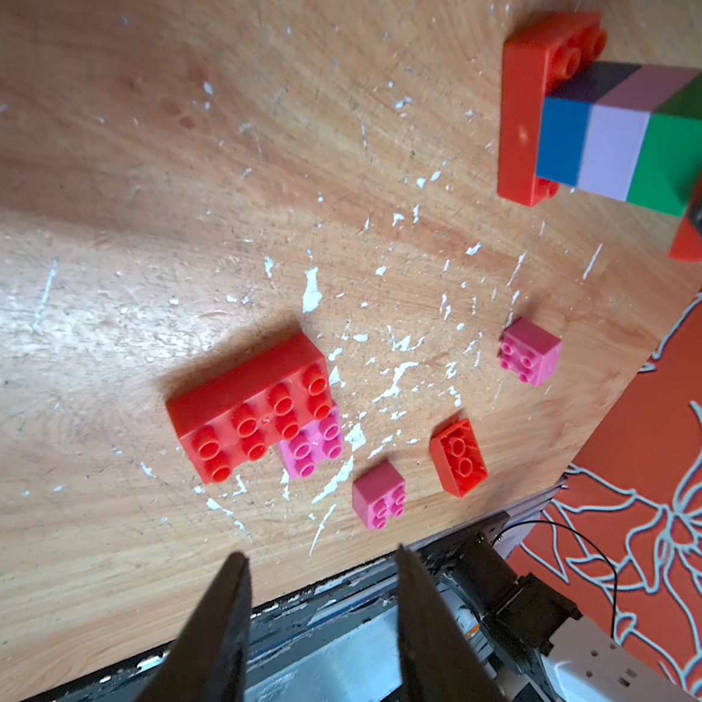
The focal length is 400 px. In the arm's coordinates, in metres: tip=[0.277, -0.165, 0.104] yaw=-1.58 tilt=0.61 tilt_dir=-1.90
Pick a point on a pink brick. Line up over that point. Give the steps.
Pink brick: at (379, 488)
Going straight down, the gripper lands at: (192, 365)
Gap right in the picture ~ 0.095 m
Gap up in the picture ~ -0.134 m
Picture right, in the arm's axes = (cos(yaw), sin(yaw)) = (cos(-1.58), sin(-1.58)) = (-0.009, -1.000)
Picture up, in the arm's axes = (-sin(yaw), cos(yaw)) = (1.000, -0.009)
Move = gap right * picture right + gap up * picture up = 0.095 * (-0.009, -1.000) + (-0.134) * (1.000, -0.009) = (-0.135, -0.094) m
New position = tip + move = (0.277, -0.165) + (-0.135, -0.094) = (0.142, -0.259) m
Length of the move = sqrt((-0.135)**2 + (-0.094)**2) = 0.165 m
Lined up already (within 0.02 m)? 0.165 >= 0.02, so no
